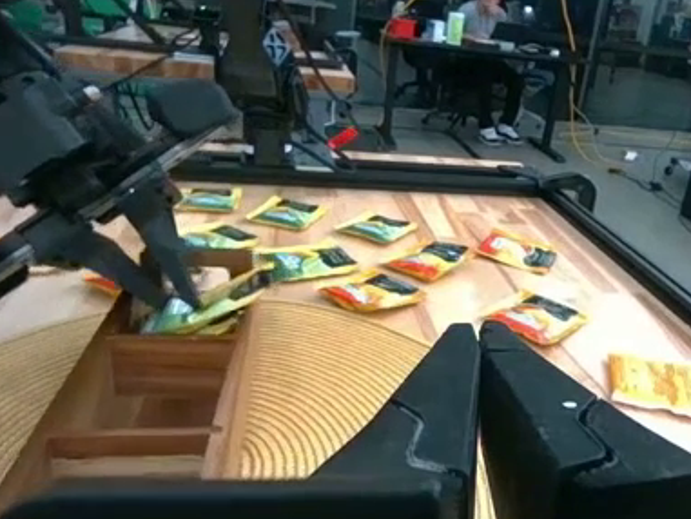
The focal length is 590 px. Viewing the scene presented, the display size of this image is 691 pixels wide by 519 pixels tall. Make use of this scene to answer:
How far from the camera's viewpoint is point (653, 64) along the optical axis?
407.4 centimetres

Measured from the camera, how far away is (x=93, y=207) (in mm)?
337

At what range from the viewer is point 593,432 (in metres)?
0.06

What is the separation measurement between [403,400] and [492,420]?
21 millimetres

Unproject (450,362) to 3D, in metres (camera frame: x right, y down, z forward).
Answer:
(0.016, 0.015, 0.086)

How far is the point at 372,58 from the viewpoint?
4169mm

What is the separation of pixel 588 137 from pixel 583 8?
957 mm

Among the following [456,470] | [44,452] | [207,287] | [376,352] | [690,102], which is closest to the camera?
[456,470]

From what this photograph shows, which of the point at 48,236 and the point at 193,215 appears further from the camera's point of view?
the point at 193,215

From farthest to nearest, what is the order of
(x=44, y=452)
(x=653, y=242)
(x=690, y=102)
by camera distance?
(x=690, y=102) → (x=653, y=242) → (x=44, y=452)

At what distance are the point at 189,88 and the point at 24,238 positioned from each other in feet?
0.38

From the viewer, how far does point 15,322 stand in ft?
1.41

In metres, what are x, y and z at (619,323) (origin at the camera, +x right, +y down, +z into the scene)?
(0.234, 0.055, 0.473)

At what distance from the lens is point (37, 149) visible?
0.29 metres

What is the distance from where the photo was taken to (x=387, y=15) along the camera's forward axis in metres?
4.04

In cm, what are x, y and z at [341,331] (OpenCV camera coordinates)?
(-0.1, 5.3, 43.8)

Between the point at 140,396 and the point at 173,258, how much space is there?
77mm

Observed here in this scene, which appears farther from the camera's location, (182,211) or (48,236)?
(182,211)

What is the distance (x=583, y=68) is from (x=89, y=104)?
4524 millimetres

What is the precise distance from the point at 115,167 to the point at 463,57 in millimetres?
3881

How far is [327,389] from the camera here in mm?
373

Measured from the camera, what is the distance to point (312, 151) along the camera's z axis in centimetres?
77.0
